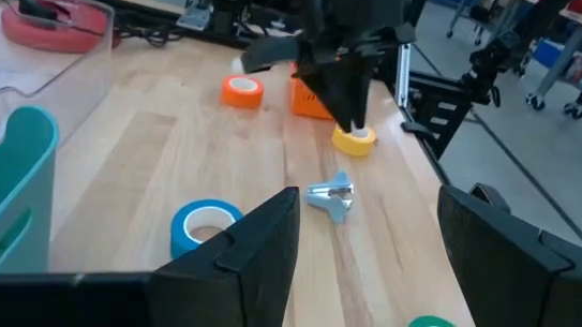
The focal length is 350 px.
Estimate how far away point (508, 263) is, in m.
0.070
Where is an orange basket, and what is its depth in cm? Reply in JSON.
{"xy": [306, 105], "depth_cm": 53.2}
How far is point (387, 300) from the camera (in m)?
0.309
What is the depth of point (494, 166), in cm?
234.6
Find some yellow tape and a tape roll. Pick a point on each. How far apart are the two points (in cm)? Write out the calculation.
Yellow tape: pixel (353, 143), depth ≈ 48.3 cm
Tape roll: pixel (208, 212), depth ≈ 30.7 cm
Offset across the image ≈ 14.9 cm
Depth offset = 48.3 - 30.7 = 17.6 cm
Total distance = √(offset across the image² + depth offset²) = √(14.9² + 17.6²) = 23.1 cm
